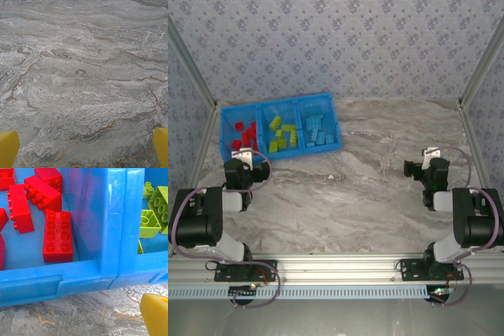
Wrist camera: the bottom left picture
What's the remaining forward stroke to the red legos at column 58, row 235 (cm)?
~8.6 cm

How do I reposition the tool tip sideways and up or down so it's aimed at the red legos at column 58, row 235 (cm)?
1.0 cm to the left; 1.2 cm up

